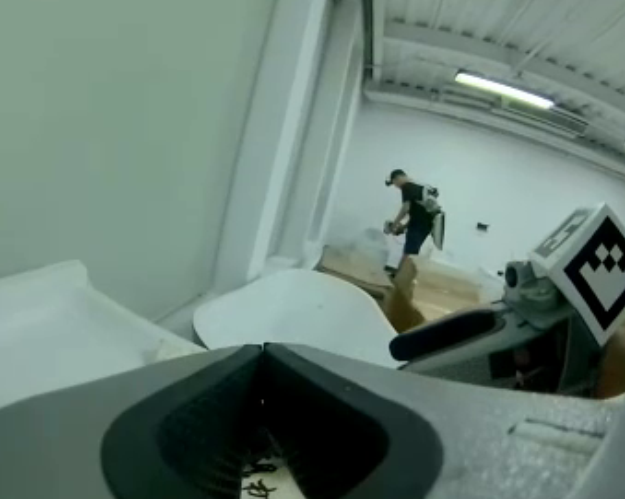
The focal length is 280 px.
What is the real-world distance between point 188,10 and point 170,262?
794 mm

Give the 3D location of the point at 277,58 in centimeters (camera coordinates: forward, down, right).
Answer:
(100.9, -81.7, -12.8)

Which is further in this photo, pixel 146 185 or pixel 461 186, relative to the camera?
pixel 461 186

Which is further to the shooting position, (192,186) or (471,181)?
(471,181)

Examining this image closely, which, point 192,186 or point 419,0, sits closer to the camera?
point 192,186

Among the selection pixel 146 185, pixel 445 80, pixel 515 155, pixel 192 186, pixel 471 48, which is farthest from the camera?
pixel 515 155

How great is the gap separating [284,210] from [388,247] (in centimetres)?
238.9

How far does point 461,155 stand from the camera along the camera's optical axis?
388.8 centimetres

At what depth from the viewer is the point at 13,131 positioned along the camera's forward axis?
0.880 ft

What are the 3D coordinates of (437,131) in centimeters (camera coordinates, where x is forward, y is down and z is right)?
(388.1, -171.4, 194.6)

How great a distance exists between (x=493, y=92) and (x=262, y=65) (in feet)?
12.26

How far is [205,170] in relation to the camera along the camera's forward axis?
0.91 metres

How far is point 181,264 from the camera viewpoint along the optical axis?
3.101 ft

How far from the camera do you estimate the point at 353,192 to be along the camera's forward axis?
4.27 metres

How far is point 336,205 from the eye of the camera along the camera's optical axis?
4.34 meters

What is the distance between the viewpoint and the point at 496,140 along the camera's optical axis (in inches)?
146.69

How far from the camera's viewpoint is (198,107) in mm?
743

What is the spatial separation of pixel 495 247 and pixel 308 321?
3.68 m

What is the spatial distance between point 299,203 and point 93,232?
1.72 meters

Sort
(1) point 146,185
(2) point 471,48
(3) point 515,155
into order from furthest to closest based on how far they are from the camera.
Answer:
(3) point 515,155 > (2) point 471,48 > (1) point 146,185

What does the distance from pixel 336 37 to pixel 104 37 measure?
208.9 centimetres

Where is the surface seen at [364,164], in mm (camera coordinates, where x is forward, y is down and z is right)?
(4169, -1285, 818)

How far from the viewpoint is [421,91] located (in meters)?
3.84
